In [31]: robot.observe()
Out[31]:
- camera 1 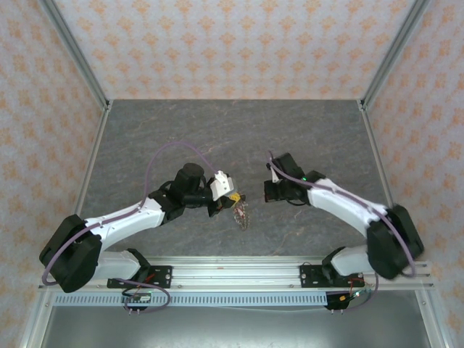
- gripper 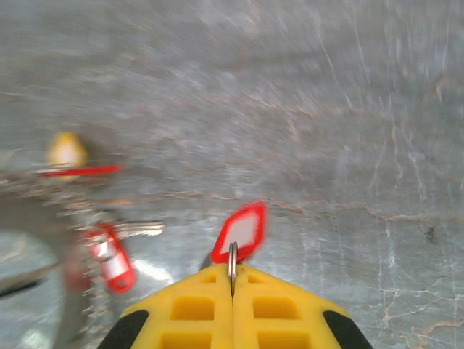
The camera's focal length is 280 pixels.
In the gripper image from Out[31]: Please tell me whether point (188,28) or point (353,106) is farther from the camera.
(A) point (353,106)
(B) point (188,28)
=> B
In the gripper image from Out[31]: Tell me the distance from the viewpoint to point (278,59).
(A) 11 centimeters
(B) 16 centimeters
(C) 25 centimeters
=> B
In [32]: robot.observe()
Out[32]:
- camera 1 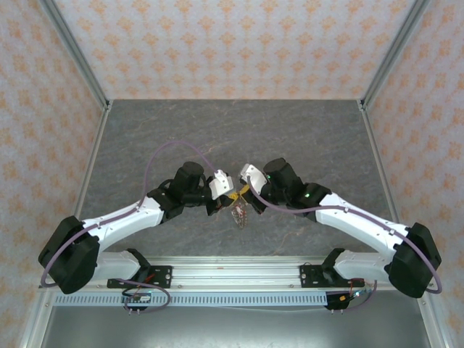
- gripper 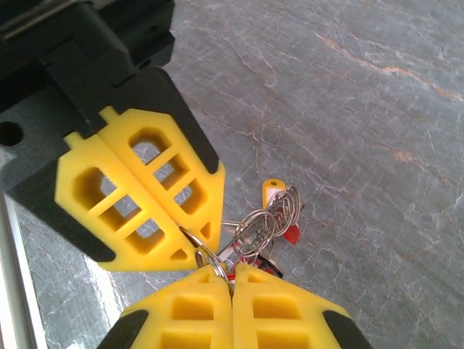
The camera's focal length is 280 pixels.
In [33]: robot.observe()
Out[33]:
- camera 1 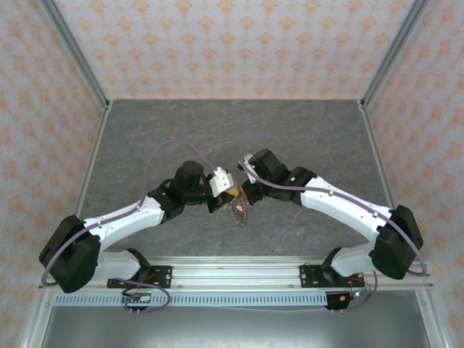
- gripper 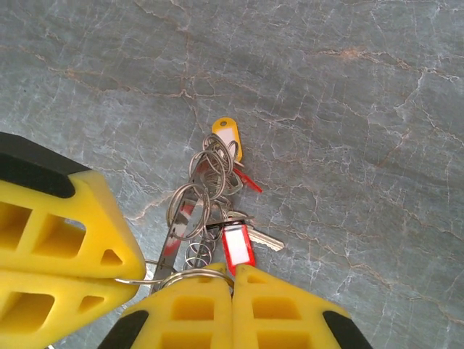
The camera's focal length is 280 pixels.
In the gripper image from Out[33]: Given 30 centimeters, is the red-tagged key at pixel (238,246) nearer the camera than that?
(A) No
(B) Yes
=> B
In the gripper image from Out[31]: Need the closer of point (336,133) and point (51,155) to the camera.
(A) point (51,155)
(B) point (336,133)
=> B
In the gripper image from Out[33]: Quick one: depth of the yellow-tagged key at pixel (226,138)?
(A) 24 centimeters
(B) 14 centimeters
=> A
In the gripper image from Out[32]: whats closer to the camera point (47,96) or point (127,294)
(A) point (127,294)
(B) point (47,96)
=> B
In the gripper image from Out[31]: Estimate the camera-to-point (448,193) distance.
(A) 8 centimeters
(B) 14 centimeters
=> B
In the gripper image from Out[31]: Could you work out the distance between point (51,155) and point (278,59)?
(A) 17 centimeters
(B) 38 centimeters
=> A
